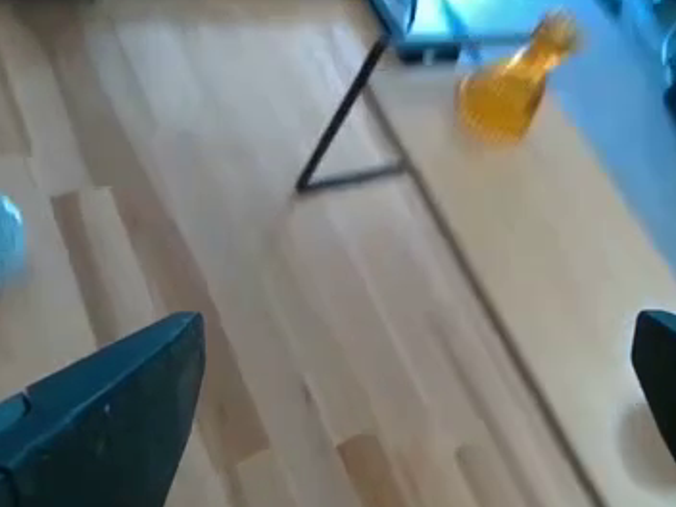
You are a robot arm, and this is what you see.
I wonder if the surface at [154, 12] is further away from the camera than the surface at [611, 139]. Answer yes or no.
No
What's the camera's distance to the surface at [625, 231] in centimeters?
Around 48.2 centimetres
How far from the camera would you say the surface at [354, 231] is in centimeters?
Around 57.1 centimetres
If I'm looking through this camera, how far away is the surface at [254, 106] in centimeters?
Around 59.2 centimetres
Of the surface at [275, 241] and the surface at [640, 423], which one is farther from the camera?
The surface at [275, 241]
What's the spatial distance between the surface at [354, 231] and the surface at [254, 106] in centimeters?
Around 15.4 centimetres
